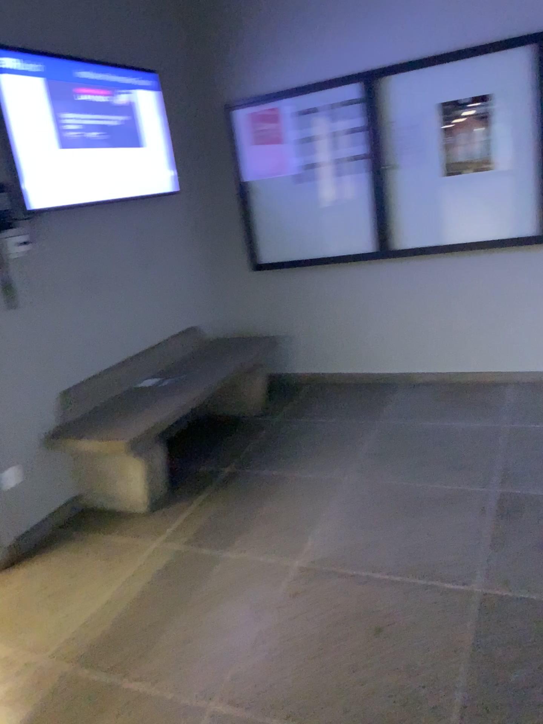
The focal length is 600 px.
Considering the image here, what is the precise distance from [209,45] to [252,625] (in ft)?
12.0

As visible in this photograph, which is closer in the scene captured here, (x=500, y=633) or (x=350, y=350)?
(x=500, y=633)

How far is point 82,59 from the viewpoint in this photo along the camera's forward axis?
10.3 ft

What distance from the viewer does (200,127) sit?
414 centimetres

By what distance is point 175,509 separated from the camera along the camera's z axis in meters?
2.94

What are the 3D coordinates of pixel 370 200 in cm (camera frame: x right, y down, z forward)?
(65, -99, 386)

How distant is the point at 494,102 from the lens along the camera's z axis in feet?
11.2

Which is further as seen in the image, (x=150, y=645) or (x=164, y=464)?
(x=164, y=464)

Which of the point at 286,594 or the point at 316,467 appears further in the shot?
the point at 316,467

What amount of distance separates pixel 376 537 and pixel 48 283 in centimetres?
198

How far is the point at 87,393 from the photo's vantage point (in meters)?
3.17

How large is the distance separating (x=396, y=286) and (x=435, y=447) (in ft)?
4.18

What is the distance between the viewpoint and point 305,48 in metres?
3.81

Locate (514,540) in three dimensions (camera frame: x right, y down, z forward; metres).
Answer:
(0.94, 0.71, 2.30)

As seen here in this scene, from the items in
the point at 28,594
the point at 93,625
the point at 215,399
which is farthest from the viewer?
the point at 215,399

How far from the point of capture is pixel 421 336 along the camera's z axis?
402cm

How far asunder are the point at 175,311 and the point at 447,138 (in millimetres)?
2009

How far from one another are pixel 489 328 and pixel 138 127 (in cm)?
248

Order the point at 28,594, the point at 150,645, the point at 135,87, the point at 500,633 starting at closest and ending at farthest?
the point at 500,633, the point at 150,645, the point at 28,594, the point at 135,87

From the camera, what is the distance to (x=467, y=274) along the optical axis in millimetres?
3812

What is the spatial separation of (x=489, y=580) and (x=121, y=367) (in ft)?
7.31

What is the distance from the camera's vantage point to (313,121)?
3.87m

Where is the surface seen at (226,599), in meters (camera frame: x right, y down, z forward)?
(-0.16, 0.91, 2.22)
